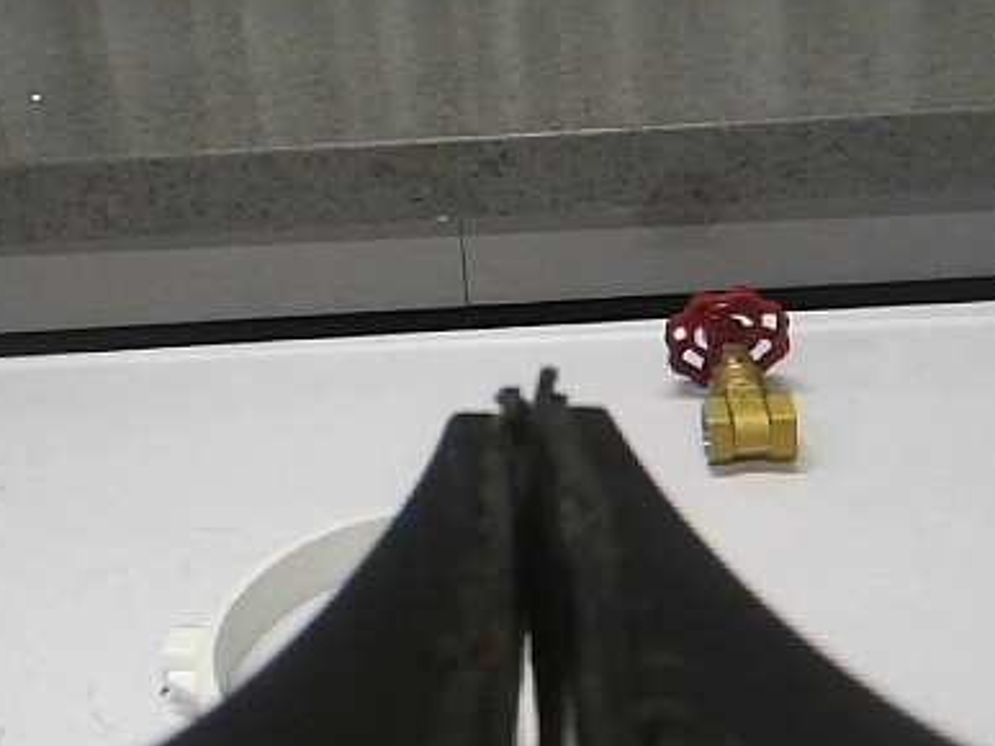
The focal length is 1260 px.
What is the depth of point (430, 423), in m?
0.529
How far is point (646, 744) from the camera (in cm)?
6.7
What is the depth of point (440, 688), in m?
0.072
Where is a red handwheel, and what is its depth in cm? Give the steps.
Location: (721, 317)
Edge pixels: (666, 343), (789, 326)
Size in pixels = sqrt((789 - 666)**2 + (343 - 326)**2) = 124 px
Physical size ~ 5.1 cm
Distance from the camera = focal length * physical size / size in pixels = 1260 * 5.1 / 124 = 51.8 cm
